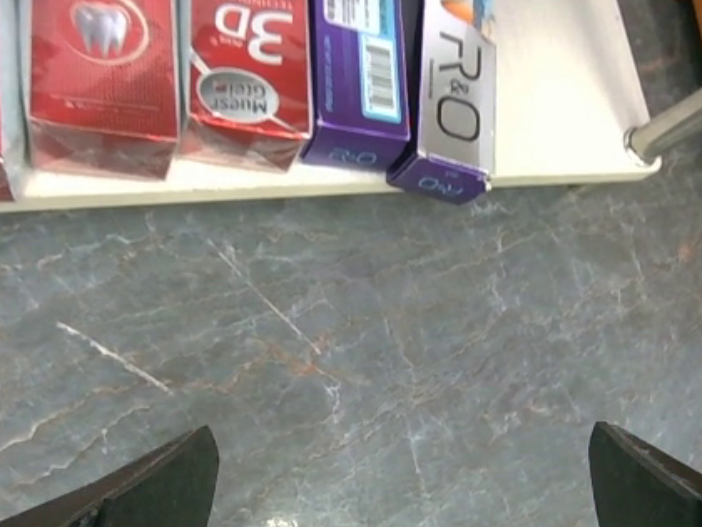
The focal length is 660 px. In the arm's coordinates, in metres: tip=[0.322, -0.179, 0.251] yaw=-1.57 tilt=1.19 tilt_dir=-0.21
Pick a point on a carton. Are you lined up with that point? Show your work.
Carton: pixel (101, 15)
Spot straight below the gripper: (211, 497)
Offset right in the picture ≈ -0.079 m
Offset up in the picture ≈ 0.189 m
Picture right, in the arm's axes = (cos(yaw), sin(yaw)) = (cos(-1.57), sin(-1.57)) = (0.001, -1.000)
Picture up, in the arm's axes = (-sin(yaw), cos(yaw)) = (1.000, 0.001)
Move = offset right · picture right + offset up · picture up = -0.079 · (0.001, -1.000) + 0.189 · (1.000, 0.001) = (0.189, 0.079) m
Target = tip + move = (0.322, -0.179) + (0.189, 0.079) = (0.511, -0.100) m
Length of the move = √(0.189² + 0.079²) = 0.205 m
Lined up (within 0.02 m)? 0.205 ≥ 0.02, so no
